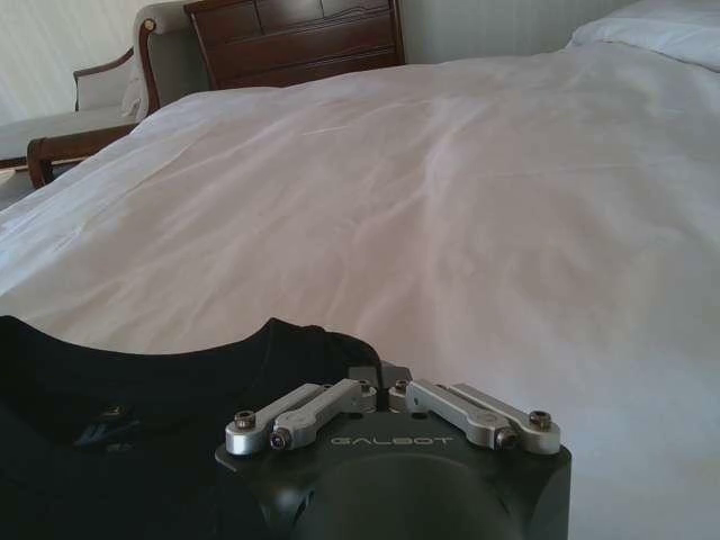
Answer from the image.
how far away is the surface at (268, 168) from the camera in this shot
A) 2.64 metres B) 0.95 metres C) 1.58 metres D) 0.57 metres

D

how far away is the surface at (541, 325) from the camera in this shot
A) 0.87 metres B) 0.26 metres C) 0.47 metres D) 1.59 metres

B

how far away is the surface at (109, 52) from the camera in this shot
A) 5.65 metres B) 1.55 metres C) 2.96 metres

C

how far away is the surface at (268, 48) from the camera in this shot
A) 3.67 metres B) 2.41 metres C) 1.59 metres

B

